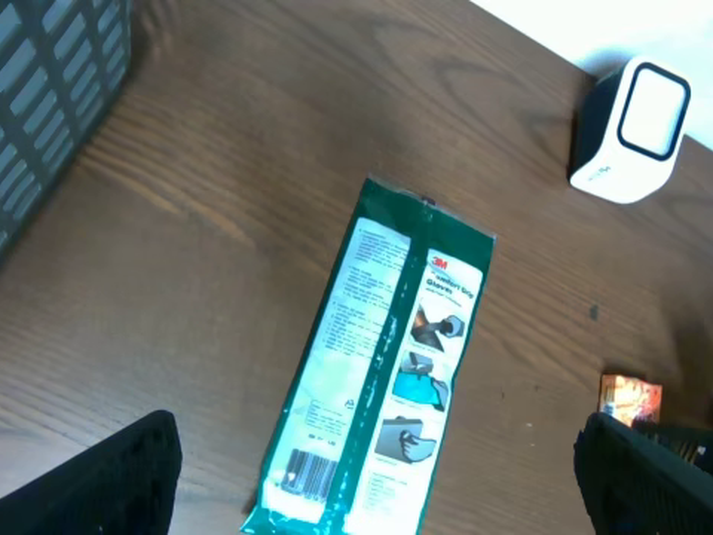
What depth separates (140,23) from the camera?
0.411 meters

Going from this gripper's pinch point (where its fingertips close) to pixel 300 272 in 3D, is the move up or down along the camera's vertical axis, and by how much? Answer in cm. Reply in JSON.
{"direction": "up", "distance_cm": 2.9}

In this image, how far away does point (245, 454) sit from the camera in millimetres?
365

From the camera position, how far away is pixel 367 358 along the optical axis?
0.394 metres

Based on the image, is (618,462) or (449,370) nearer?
(618,462)

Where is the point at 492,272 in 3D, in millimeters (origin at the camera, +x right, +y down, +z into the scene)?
(131, 5, 460)

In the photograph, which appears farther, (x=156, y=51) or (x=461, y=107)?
(x=461, y=107)

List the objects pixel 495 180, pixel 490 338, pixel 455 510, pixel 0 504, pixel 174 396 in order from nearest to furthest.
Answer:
pixel 0 504
pixel 174 396
pixel 455 510
pixel 490 338
pixel 495 180

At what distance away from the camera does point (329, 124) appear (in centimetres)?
44.3

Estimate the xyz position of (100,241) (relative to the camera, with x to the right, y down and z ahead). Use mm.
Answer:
(-192, -19, 367)

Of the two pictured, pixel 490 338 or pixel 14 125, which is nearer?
pixel 14 125

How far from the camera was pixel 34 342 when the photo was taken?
341 millimetres

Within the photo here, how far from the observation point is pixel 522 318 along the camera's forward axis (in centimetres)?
45.8

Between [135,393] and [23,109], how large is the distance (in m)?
0.202

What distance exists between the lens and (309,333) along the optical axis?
397mm

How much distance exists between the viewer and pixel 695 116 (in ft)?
1.837

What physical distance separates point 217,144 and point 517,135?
304 mm

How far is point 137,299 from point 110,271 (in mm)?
29

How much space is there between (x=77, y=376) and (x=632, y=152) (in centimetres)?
51.6

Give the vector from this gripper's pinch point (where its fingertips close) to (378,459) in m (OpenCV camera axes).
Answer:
(0.015, 0.117, 0.283)

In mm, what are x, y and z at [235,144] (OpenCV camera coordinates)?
(-102, -104, 413)

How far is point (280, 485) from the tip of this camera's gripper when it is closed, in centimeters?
29.5

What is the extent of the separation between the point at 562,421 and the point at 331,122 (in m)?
0.353

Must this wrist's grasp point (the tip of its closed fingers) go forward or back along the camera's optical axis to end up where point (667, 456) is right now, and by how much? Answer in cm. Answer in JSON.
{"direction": "back", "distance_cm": 2.3}

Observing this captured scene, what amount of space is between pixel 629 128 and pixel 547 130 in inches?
3.31

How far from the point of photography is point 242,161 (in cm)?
41.2

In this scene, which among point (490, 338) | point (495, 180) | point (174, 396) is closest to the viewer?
point (174, 396)
